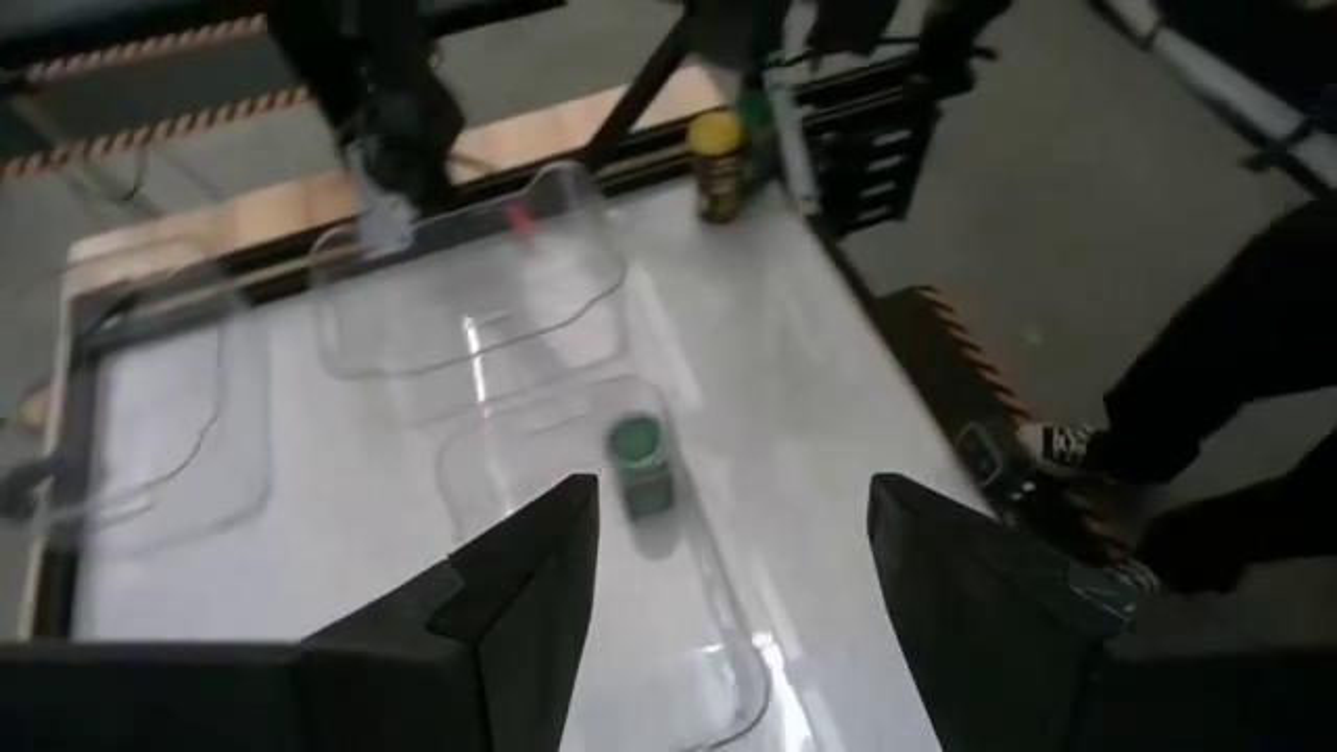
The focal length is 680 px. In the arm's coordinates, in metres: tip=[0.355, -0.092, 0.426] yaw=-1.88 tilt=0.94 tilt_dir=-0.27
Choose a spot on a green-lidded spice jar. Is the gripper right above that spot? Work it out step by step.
Green-lidded spice jar: pixel (638, 448)
Where the gripper would land: below the picture
Gap right in the picture ≈ -0.055 m
Gap up in the picture ≈ 0.179 m
Picture right, in the arm's axes = (cos(yaw), sin(yaw)) = (cos(-1.88), sin(-1.88)) = (-0.304, -0.953)
Picture up, in the arm's axes = (-sin(yaw), cos(yaw)) = (0.953, -0.304)
Move = gap right × picture right + gap up × picture up = -0.055 × (-0.304, -0.953) + 0.179 × (0.953, -0.304) = (0.187, -0.002) m
New position = tip + move = (0.355, -0.092) + (0.187, -0.002) = (0.542, -0.094) m
Length of the move = √(0.187² + (-0.002)²) = 0.187 m
Lined up (within 0.02 m)? 0.187 ≥ 0.02, so no
